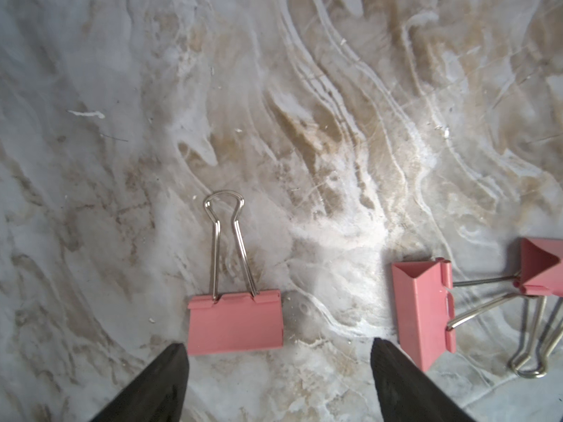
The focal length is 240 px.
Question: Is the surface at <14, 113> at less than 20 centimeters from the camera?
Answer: yes

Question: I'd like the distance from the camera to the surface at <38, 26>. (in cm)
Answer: 11.3 centimeters

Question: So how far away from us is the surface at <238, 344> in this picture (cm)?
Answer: 12.3 centimeters

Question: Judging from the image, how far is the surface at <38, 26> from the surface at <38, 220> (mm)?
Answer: 89 millimeters

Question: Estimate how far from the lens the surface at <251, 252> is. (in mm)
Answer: 130 millimeters

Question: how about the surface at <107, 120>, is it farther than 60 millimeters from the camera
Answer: yes

